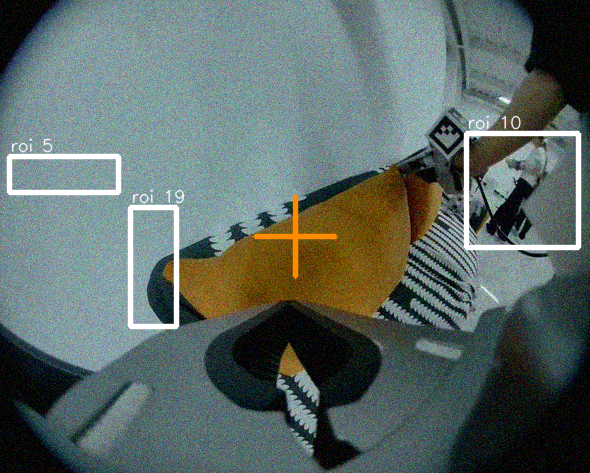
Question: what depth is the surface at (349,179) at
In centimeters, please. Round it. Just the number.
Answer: 44

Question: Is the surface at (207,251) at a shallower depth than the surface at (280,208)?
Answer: Yep.

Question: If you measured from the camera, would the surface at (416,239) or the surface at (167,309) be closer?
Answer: surface at (167,309)

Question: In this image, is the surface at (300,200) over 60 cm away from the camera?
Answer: Nope.

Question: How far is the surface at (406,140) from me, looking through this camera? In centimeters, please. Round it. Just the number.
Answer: 52

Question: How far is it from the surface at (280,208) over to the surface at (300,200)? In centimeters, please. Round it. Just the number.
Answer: 6

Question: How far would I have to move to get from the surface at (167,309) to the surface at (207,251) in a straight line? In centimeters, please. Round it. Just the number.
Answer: 16

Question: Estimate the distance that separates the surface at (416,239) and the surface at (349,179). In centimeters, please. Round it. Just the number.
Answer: 49

